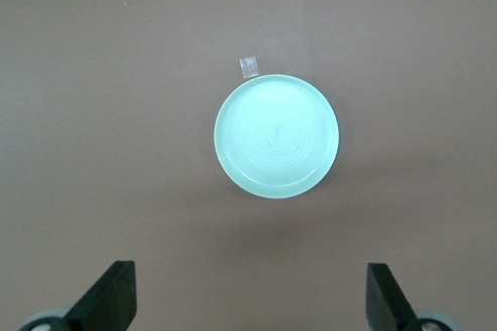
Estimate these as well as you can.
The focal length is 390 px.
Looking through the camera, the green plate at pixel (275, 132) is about 59.4 centimeters away.
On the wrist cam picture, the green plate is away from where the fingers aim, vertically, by 1.2 centimeters up.
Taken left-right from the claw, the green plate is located 0.7 centimeters to the right.
